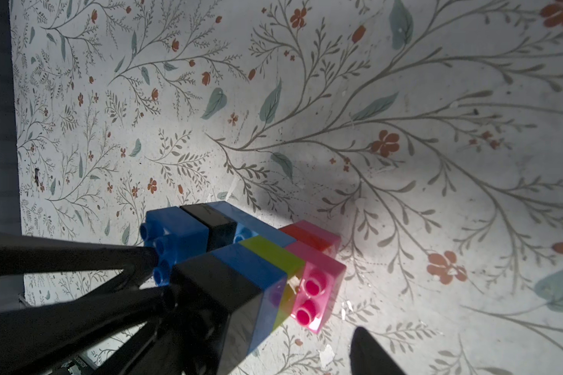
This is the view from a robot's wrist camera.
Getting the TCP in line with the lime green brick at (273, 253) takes 0 mm left and 7 mm up.
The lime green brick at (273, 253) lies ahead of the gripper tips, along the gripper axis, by 38 mm.
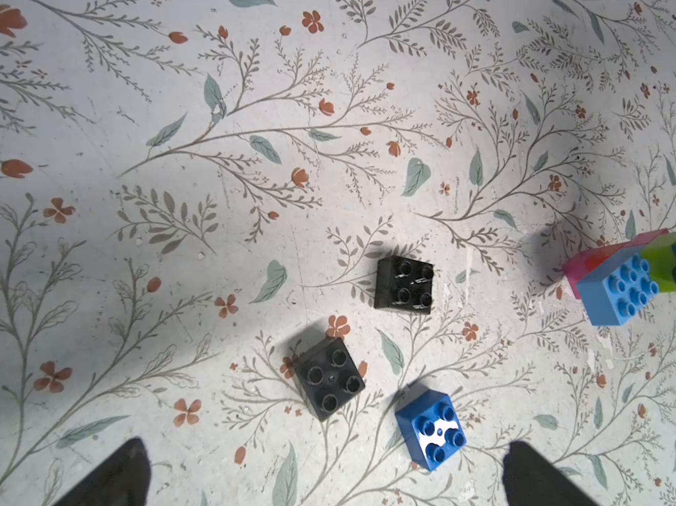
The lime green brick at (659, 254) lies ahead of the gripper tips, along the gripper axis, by 153 mm.
